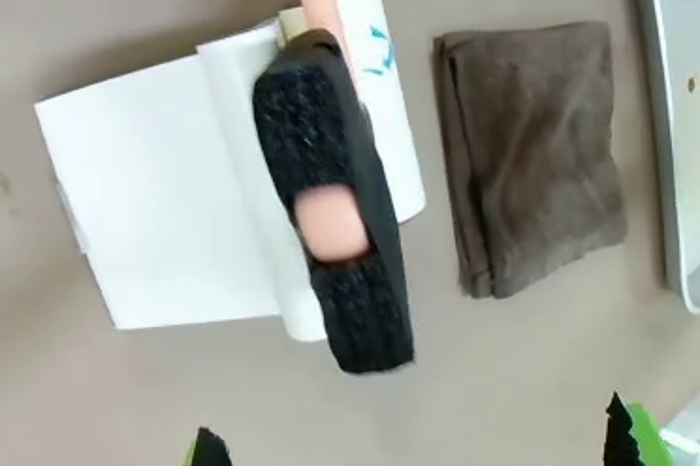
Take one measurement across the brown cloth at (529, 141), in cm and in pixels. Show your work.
True span ≈ 16.0 cm
Edges: (520, 31), (541, 276)
Span in the image = √((541 - 520)² + (276 - 31)²) = 246 px
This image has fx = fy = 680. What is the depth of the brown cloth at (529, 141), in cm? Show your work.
Distance = focal length · true span / span in the image = 680 · 16.0 / 246 = 44.2 cm
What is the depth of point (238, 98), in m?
0.204
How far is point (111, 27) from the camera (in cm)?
25.3
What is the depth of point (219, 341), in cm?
31.4
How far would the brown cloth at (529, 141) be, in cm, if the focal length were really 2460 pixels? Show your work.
Distance = focal length · true span / span in the image = 2460 · 16.0 / 246 = 160.0 cm
